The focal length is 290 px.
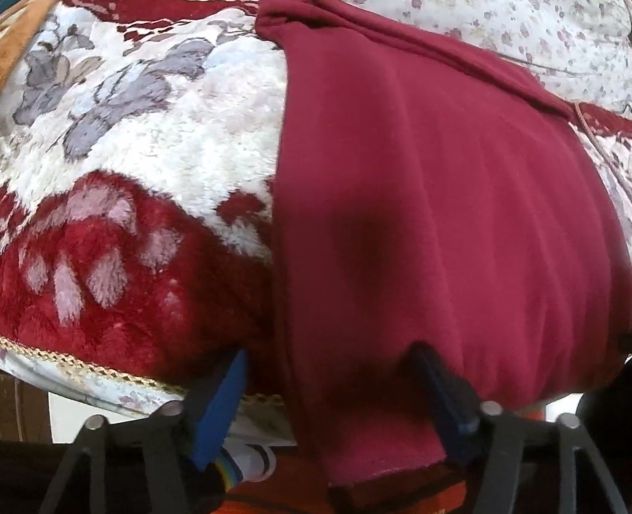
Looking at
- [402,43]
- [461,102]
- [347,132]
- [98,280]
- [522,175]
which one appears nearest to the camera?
[98,280]

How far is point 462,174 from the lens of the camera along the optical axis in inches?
5.99

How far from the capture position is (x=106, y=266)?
0.102 m

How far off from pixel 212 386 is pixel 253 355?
3.2 cm

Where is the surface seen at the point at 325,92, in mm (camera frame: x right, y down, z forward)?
(4, -99, 154)

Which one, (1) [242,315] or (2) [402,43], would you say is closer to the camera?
(1) [242,315]

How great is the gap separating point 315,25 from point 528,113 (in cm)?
23.8

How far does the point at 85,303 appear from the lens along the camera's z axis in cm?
9.9

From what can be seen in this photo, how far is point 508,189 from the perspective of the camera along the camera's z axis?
0.159 metres

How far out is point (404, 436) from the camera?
0.335 feet

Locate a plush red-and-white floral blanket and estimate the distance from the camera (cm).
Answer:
(114, 182), 11.1 cm

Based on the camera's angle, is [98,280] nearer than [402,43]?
Yes

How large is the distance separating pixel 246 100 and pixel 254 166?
54 millimetres

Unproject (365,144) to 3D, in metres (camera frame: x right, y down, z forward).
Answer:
(0.025, -0.058, 0.141)

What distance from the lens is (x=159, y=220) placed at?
114 mm

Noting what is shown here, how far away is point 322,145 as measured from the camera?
0.139 m

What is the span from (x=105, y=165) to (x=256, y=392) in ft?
0.436

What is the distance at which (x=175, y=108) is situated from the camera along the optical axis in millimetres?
138
